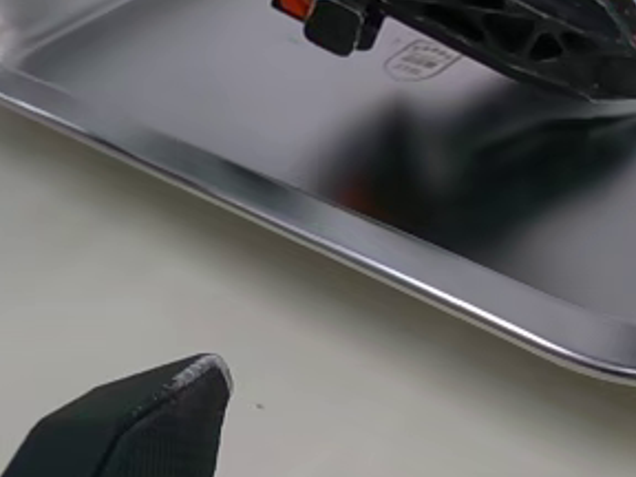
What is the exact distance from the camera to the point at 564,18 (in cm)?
20.6

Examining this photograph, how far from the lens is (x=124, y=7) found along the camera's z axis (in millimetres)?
338

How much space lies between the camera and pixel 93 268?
221mm

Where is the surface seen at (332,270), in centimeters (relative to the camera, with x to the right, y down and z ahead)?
(0.4, 0.8, 20.1)

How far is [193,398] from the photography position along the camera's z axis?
9.3 centimetres

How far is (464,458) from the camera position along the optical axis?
0.151 m

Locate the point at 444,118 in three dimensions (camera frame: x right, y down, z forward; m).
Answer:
(0.035, -0.033, 0.240)

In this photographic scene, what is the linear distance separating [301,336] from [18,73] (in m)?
0.128

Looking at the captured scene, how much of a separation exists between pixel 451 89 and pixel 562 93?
0.037 metres

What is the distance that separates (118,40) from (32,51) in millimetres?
29

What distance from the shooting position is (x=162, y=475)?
0.082 m

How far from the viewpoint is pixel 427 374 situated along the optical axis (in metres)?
0.169

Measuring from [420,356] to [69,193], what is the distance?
122mm

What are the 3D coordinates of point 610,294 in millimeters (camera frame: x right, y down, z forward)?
(61, 11, 174)

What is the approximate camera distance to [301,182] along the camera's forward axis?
230 millimetres

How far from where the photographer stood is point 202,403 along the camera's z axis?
96mm

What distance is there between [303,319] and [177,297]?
33mm
